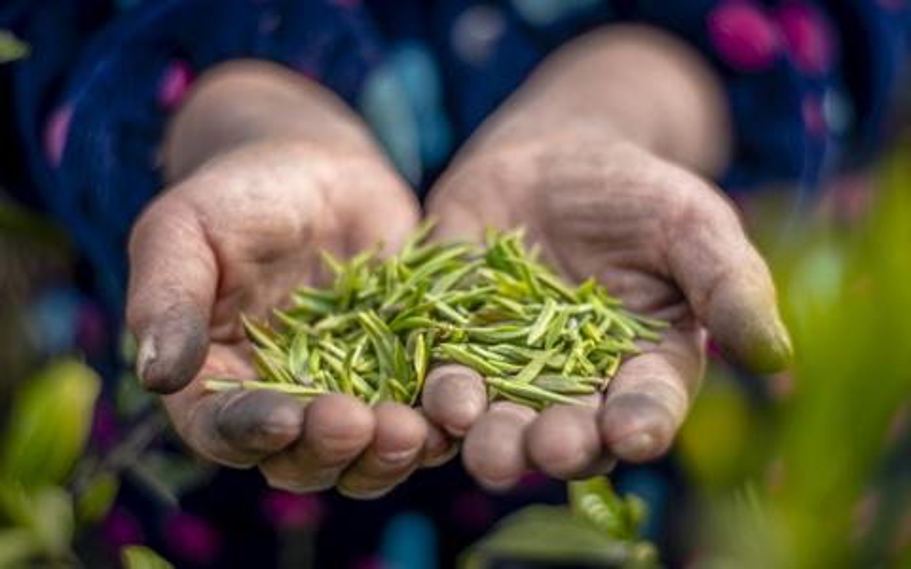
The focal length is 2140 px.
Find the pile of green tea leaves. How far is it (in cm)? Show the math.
Position in the image: (446, 327)
Edge pixels: (245, 330), (663, 323)
Size in the image = √((663 − 245)² + (330 − 323)²) = 418 px
Actual size ≈ 12.0 cm
Distance = focal length × actual size / size in the image = 2140 × 12.0 / 418 = 61.4 cm
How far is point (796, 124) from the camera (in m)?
0.73
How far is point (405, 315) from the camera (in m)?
0.62
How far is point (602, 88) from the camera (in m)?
0.73
